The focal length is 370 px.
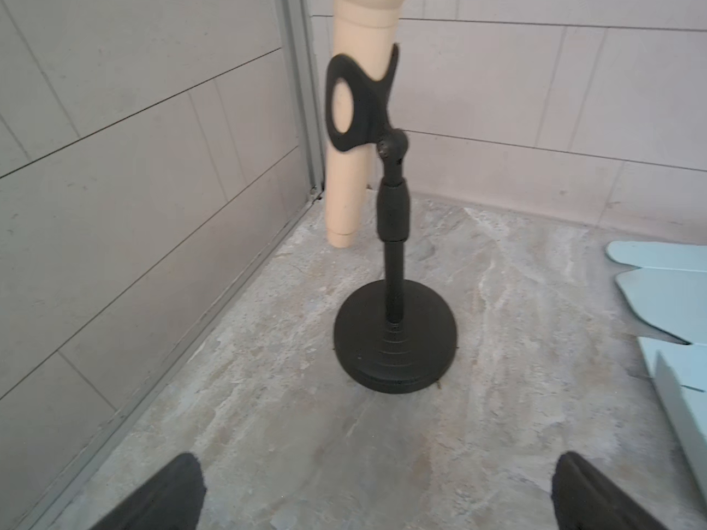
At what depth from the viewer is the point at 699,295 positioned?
0.344 m

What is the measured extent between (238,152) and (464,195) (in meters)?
0.305

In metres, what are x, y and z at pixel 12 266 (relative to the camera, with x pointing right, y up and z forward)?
(-0.240, 0.000, 0.275)

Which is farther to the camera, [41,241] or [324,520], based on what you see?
[41,241]

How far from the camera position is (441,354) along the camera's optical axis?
1.012 ft

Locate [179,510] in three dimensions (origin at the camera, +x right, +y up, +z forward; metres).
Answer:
(-0.039, -0.052, 0.086)

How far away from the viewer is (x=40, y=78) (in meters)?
0.268

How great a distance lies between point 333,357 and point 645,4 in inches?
16.69

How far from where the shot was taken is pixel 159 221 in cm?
37.2

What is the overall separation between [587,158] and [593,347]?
0.225 m

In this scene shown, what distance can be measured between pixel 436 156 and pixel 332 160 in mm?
282

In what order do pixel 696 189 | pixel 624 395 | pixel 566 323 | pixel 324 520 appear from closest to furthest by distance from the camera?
pixel 324 520 → pixel 624 395 → pixel 566 323 → pixel 696 189

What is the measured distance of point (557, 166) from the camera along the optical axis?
439 mm

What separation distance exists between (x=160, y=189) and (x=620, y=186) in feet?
1.676

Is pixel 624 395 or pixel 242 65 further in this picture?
pixel 242 65

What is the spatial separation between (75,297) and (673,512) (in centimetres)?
46.4

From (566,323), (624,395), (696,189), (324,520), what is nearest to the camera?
(324,520)

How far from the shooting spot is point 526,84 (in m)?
0.404

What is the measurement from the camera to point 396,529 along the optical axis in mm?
237

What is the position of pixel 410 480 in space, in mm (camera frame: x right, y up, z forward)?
(41, -141, 257)

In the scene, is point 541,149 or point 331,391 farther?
point 541,149

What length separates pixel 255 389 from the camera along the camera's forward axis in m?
0.317

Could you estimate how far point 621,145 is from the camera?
39.7 cm
